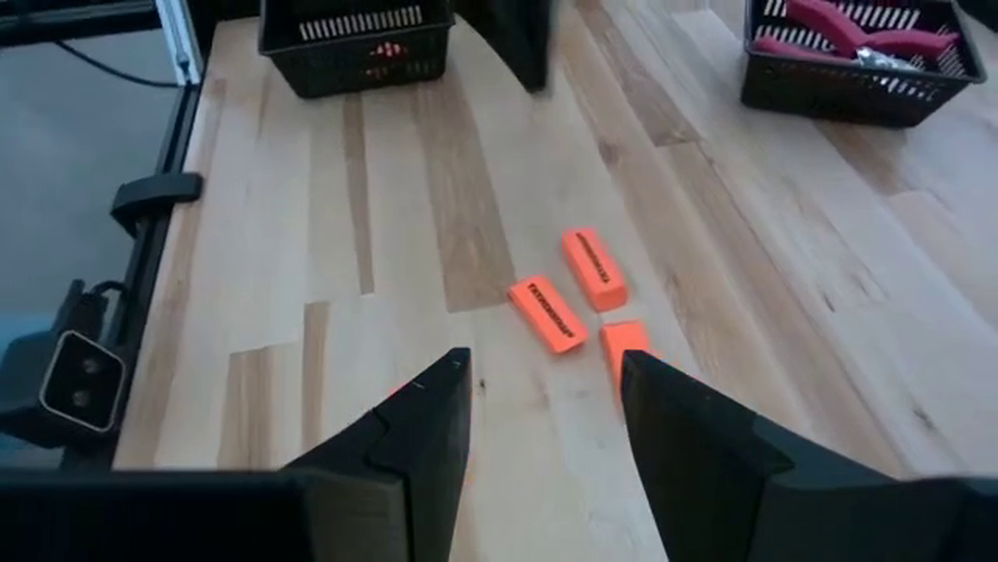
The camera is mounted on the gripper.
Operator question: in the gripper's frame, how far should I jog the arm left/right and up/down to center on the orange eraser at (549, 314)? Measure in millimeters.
right: 17 millimetres and down: 64 millimetres

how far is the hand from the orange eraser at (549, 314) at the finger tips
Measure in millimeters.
about 185 millimetres

